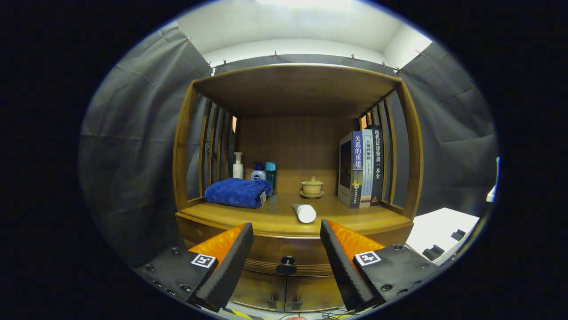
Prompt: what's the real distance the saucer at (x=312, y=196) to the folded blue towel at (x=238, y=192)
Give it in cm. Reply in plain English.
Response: The distance separating the saucer at (x=312, y=196) and the folded blue towel at (x=238, y=192) is roughly 26.9 centimetres.

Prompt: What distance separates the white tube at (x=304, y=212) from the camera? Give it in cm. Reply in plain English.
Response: Relative to the camera, the white tube at (x=304, y=212) sits at a depth of 31.1 centimetres.

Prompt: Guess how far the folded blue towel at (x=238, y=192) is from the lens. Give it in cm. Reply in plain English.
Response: The folded blue towel at (x=238, y=192) appears at a camera distance of 41.3 centimetres.

